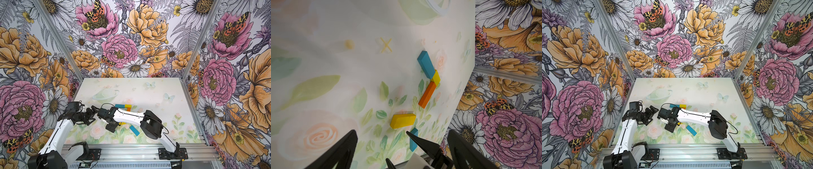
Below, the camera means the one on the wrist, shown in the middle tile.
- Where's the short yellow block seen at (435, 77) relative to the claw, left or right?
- I'm going with right.
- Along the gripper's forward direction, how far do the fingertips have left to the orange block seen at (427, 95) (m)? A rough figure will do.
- 0.20 m ahead.
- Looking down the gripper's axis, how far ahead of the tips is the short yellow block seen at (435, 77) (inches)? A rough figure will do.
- About 9 in along the axis.
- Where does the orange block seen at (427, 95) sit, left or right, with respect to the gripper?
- Going by the photo, right.
